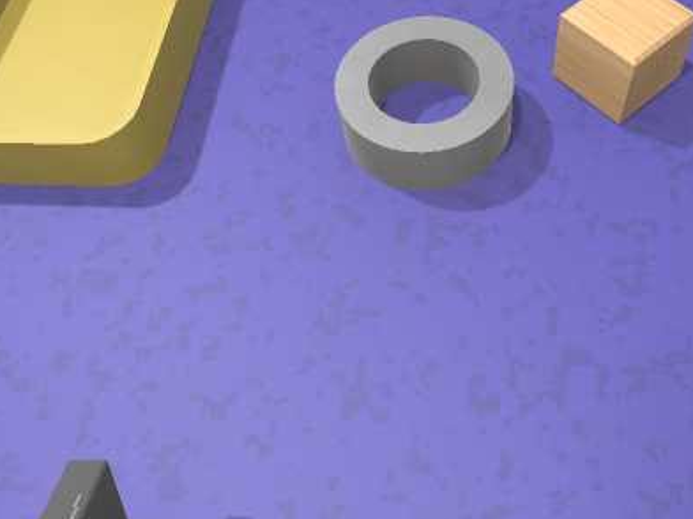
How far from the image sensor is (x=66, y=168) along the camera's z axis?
0.718ft

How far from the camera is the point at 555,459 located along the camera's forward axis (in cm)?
16.9

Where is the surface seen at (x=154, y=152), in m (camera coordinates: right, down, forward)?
(-0.057, -0.032, 0.223)

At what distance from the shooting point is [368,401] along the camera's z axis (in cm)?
18.2

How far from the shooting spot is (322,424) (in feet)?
0.59

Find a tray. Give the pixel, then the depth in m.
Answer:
(66, 39), 0.254 m

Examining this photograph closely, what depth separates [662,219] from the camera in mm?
192

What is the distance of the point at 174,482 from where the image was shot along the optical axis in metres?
0.18

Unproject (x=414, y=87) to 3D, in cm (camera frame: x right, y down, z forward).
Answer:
(2.2, -5.5, 22.7)

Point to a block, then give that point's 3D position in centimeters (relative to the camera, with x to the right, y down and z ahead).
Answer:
(623, 45), at (7.5, -5.8, 18.8)

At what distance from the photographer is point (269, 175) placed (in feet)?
0.72

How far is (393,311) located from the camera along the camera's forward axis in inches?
7.56
